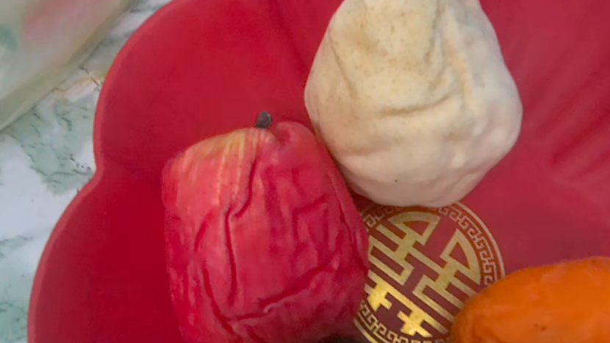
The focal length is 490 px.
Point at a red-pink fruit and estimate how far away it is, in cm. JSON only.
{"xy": [264, 232], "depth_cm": 13.8}
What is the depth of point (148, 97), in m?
0.19
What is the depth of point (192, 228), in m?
0.14
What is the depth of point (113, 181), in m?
0.18
